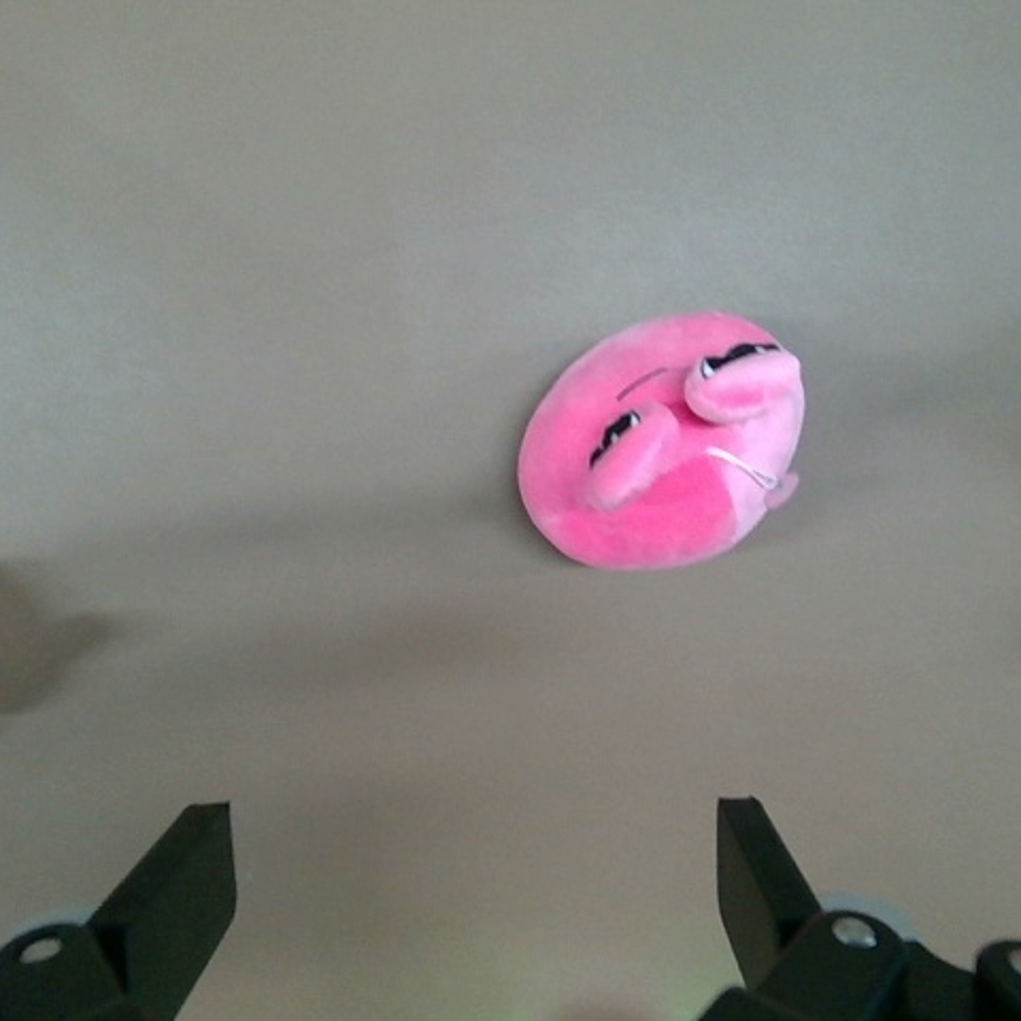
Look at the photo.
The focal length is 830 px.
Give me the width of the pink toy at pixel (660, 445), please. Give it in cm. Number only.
17.1

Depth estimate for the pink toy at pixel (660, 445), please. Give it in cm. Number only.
42.7

